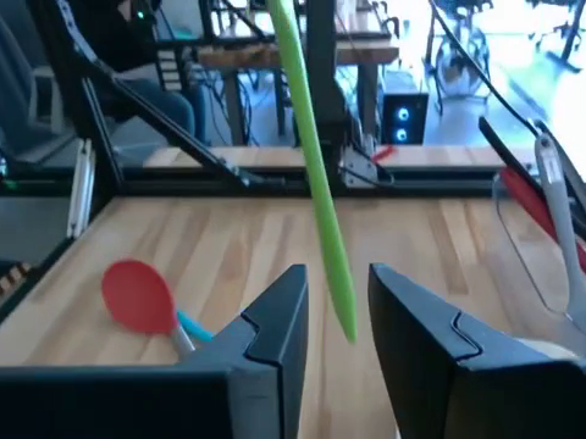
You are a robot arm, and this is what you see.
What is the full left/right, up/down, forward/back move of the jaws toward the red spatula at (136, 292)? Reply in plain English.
Estimate: 19.9 cm left, 17.5 cm down and 28.3 cm forward.
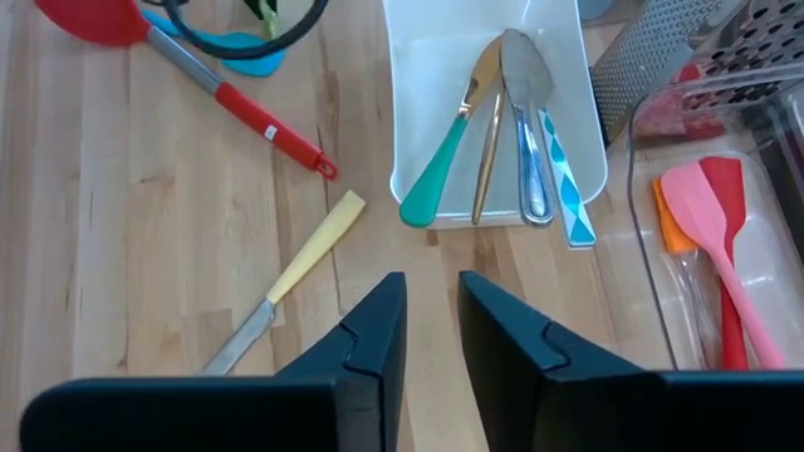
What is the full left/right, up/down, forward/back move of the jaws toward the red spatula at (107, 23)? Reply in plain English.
Estimate: 28.5 cm left, 9.8 cm up and 32.4 cm forward.
